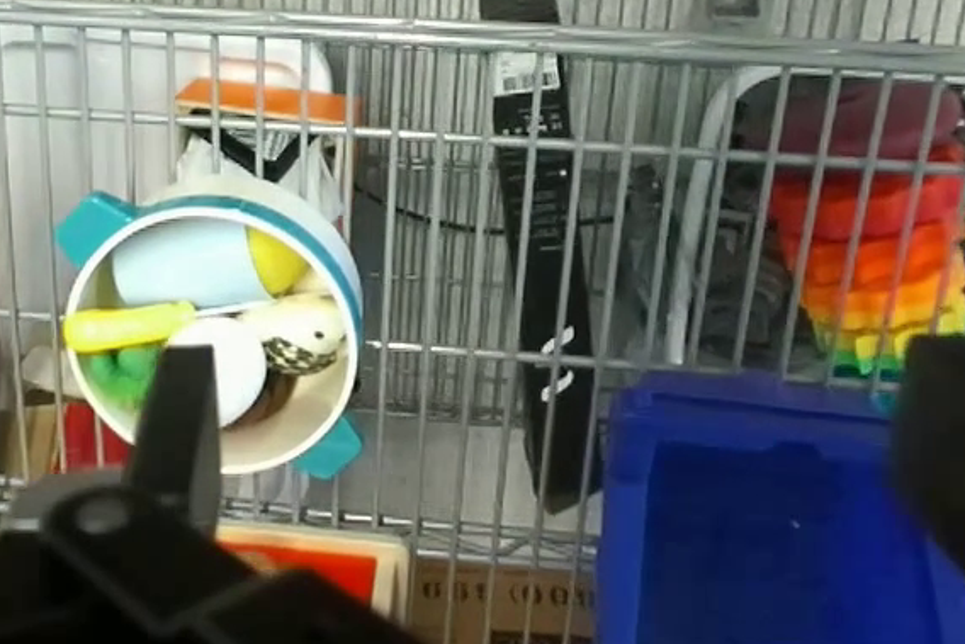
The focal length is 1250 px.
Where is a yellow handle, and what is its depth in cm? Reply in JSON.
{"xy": [101, 327], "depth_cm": 51.9}
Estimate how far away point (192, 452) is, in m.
0.13
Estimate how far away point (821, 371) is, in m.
1.00
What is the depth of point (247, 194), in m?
0.53
